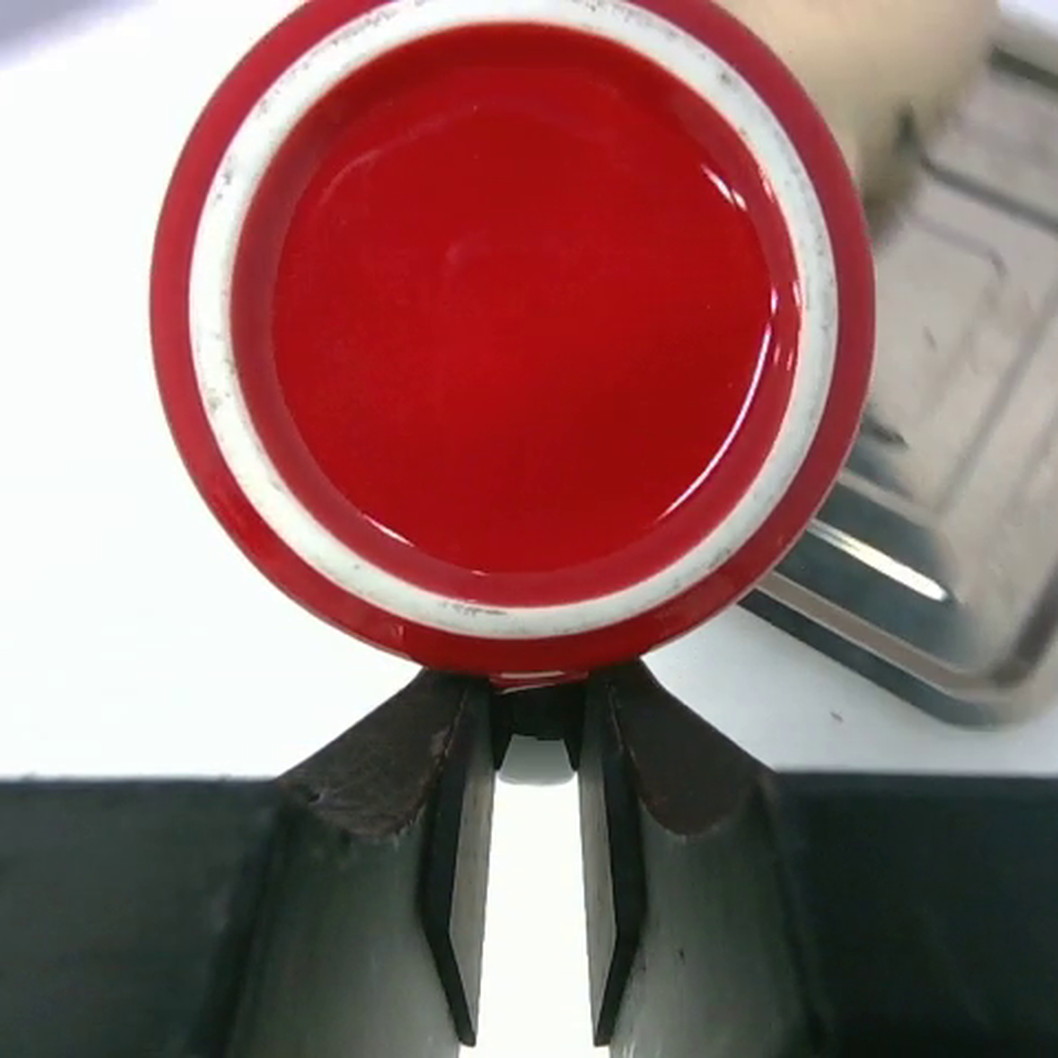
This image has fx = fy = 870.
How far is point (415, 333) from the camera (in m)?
0.101
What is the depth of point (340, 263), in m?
0.099
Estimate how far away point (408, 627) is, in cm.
9.9
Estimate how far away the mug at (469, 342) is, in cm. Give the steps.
True size ≈ 8.1 cm
Endpoints: (153, 342), (871, 342)
Size in pixels = 871 - 153 = 718 px
Distance = focal length * true size / size in pixels = 870 * 8.1 / 718 = 9.8 cm
